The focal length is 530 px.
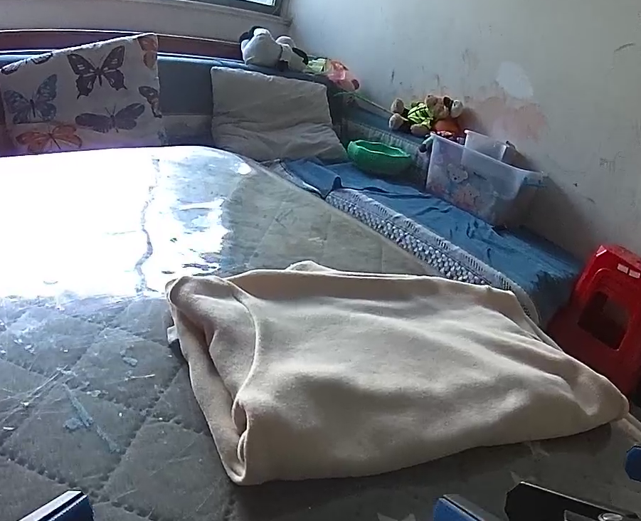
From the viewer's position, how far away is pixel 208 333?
0.917 ft

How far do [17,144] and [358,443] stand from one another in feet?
5.97

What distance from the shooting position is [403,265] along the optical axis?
0.50m

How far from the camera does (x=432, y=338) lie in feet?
1.08

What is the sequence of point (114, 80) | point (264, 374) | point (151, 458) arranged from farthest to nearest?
point (114, 80), point (264, 374), point (151, 458)

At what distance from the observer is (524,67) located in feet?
6.96

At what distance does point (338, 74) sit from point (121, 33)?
1.16 meters

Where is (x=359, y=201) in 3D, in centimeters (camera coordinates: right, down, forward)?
(14.0, -21.1, 188.7)

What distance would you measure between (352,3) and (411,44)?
20.50 inches

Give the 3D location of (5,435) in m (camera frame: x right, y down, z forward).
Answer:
(-0.143, 0.075, 0.201)

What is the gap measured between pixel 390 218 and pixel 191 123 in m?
0.98

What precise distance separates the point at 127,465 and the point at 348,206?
170.8 centimetres

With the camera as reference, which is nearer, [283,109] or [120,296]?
[120,296]

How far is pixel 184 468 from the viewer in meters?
0.21

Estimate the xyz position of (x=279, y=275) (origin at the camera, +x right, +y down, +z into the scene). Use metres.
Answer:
(-0.027, 0.010, 0.352)

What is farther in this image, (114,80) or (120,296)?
(114,80)

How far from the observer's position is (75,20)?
2.39 m

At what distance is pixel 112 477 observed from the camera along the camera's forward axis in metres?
0.20

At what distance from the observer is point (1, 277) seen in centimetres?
32.0

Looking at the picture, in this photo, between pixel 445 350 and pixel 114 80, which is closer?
pixel 445 350

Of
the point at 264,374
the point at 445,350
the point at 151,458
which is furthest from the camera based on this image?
the point at 445,350

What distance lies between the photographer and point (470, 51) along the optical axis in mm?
2315

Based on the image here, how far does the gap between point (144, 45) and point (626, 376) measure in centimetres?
215.1
